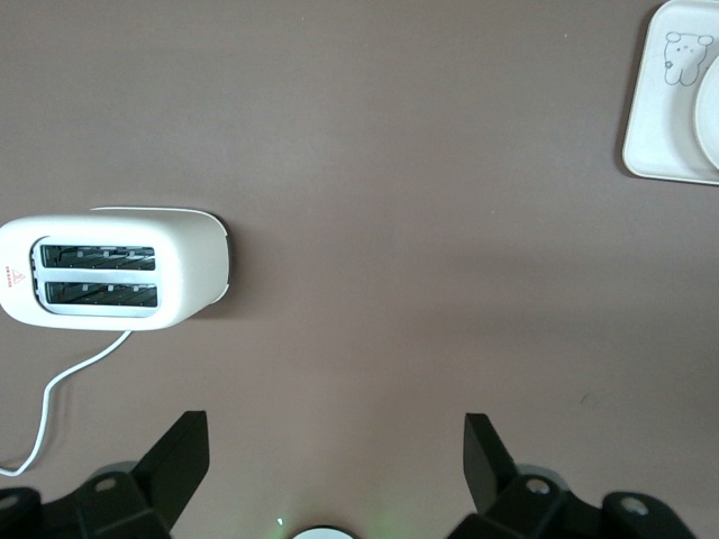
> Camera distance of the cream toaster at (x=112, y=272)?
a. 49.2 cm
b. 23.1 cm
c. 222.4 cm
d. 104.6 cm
a. 49.2 cm
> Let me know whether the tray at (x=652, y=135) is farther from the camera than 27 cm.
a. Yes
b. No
a. Yes
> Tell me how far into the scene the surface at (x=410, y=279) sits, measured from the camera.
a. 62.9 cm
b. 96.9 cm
a. 62.9 cm
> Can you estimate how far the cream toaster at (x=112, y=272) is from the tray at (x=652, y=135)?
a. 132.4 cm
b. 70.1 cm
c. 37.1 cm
b. 70.1 cm
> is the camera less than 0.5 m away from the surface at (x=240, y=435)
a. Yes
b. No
b. No
